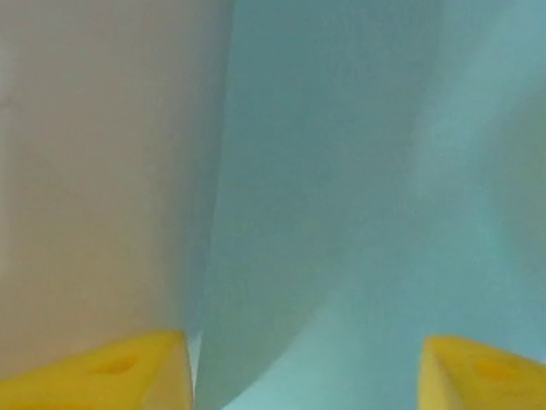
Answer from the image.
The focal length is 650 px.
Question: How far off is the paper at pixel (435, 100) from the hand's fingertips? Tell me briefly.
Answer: Estimated at 4.8 centimetres.

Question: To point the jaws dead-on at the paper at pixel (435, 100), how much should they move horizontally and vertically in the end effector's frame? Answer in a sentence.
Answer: It's 2.1 centimetres right and 2.8 centimetres up in the gripper's frame.

